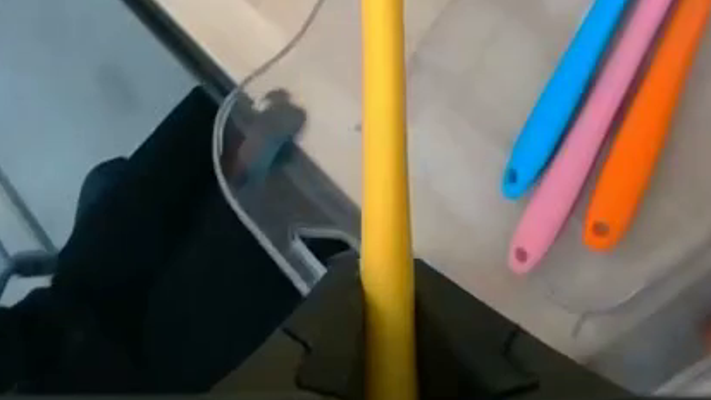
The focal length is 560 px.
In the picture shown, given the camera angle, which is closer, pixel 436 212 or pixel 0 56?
pixel 436 212

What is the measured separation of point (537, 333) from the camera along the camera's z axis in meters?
0.27

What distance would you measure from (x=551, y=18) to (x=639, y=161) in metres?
0.07

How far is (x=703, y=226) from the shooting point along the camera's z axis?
22.9 cm

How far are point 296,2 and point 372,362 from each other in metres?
0.26

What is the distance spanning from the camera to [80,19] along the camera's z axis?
1.67 meters

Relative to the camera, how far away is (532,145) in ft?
0.81

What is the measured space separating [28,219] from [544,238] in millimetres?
2267

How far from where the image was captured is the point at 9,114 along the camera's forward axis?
1.99 meters

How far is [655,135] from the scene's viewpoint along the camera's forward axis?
22.1 centimetres

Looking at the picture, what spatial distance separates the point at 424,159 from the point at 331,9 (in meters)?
0.10

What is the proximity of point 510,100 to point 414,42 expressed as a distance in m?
0.06

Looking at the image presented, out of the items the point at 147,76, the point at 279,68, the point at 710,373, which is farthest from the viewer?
the point at 147,76

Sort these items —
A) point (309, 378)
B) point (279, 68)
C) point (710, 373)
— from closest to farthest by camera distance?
1. point (309, 378)
2. point (710, 373)
3. point (279, 68)

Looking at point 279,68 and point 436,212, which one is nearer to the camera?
point 436,212

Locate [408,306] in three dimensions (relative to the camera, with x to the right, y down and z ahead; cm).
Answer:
(0.8, 1.6, 8.7)

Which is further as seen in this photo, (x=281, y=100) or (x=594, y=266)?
(x=281, y=100)

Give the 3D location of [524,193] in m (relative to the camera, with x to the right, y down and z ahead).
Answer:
(0.078, -0.003, 0.262)

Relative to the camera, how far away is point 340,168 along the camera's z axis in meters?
0.31

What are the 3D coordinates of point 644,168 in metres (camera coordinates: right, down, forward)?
(0.114, -0.013, 0.225)

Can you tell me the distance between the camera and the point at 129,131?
5.426 ft

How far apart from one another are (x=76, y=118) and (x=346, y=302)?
76.83 inches

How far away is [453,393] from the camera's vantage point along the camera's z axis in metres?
0.07
